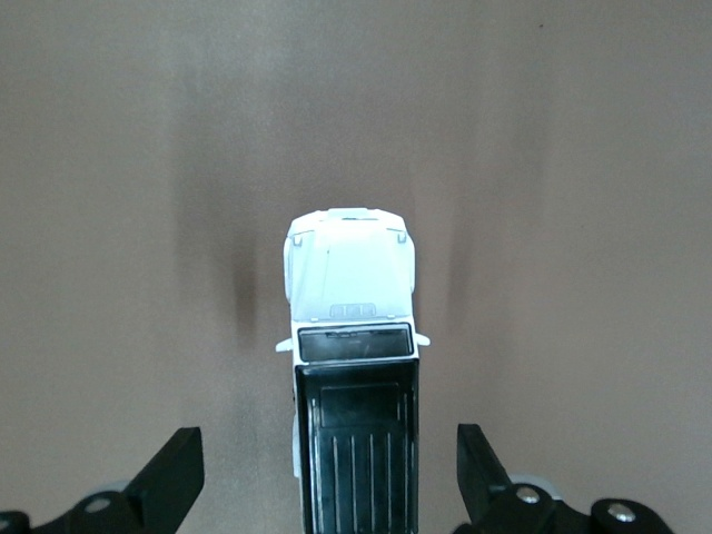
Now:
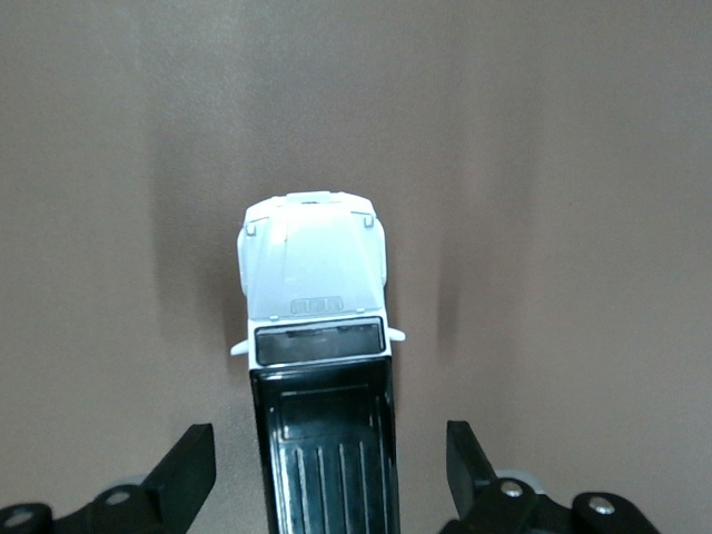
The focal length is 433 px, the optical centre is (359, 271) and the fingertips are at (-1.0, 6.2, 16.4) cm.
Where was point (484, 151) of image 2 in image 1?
[494, 155]
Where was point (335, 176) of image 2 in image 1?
[354, 173]
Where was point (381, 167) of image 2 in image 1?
[397, 165]
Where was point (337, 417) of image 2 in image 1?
[369, 410]
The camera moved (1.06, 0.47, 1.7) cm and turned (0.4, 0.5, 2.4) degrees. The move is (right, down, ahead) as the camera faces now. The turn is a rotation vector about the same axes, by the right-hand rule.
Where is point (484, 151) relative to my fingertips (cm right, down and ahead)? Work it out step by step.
Match in image 1: (494, 155)
Lens distortion: small
With the camera's turn undone = (494, 155) rotated by (-0.4, -0.5, -2.4) degrees = (485, 153)
Shift in y = 153 - 151 = 2 px, too small to triangulate
Estimated depth ~ 17.5 cm
Right of the camera = (x - centre x) * depth / focal length = (484 - 359) * 17.5 / 433 = 5.1 cm
Down from the camera = (y - centre y) * depth / focal length = (151 - 271) * 17.5 / 433 = -4.8 cm
Offset = (right, down, depth) - fingertips = (5.1, -4.8, 17.5) - (-1.0, 6.2, 16.4) = (6.1, -11.0, 1.1) cm
Would closing now pinch that exact spot? no
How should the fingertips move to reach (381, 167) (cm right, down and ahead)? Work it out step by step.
Match in image 1: (397, 165)
Lens distortion: small
With the camera's turn undone = (397, 165) rotated by (-0.4, -0.5, -2.4) degrees = (389, 167)
Shift in x = 389 - 381 = 8 px, too small to triangulate
Estimated depth ~ 17.1 cm
Right of the camera = (x - centre x) * depth / focal length = (381 - 359) * 17.1 / 433 = 0.9 cm
Down from the camera = (y - centre y) * depth / focal length = (167 - 271) * 17.1 / 433 = -4.1 cm
Offset = (right, down, depth) - fingertips = (0.9, -4.1, 17.1) - (-1.0, 6.2, 16.4) = (1.9, -10.3, 0.7) cm
Would closing now pinch that exact spot? no
